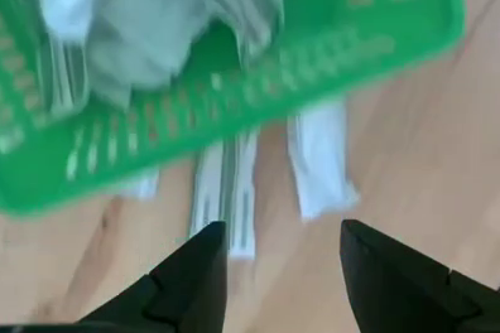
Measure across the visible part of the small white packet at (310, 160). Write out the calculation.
True size: about 2.5 cm
Endpoints: (292, 163), (345, 156)
Size in the image = sqrt((345 - 292)^2 + (163 - 156)^2) = 53 px
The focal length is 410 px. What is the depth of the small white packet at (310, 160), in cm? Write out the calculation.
Depth = focal length * true size / size in the image = 410 * 2.5 / 53 = 19.3 cm
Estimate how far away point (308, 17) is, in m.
0.169
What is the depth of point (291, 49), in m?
0.163
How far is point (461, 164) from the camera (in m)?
0.212
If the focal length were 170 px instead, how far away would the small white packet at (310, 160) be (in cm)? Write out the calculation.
Depth = focal length * true size / size in the image = 170 * 2.5 / 53 = 8.0 cm
